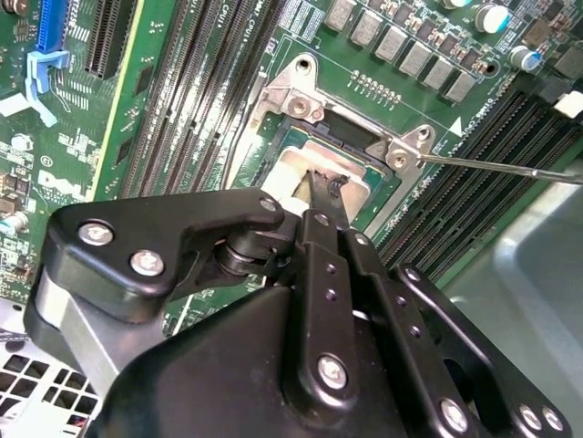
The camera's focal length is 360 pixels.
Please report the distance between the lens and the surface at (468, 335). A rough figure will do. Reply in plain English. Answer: I'd estimate 10 cm.
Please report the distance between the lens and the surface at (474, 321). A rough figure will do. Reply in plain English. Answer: I'd estimate 17 cm.
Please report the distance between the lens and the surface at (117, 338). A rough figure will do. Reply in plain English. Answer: I'd estimate 6 cm.
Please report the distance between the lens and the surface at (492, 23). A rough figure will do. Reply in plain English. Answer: I'd estimate 12 cm.
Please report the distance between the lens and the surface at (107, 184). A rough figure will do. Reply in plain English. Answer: I'd estimate 14 cm.
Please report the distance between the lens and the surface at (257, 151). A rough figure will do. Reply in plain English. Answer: I'd estimate 15 cm.
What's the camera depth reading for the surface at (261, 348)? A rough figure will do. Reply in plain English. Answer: Its depth is about 7 cm.
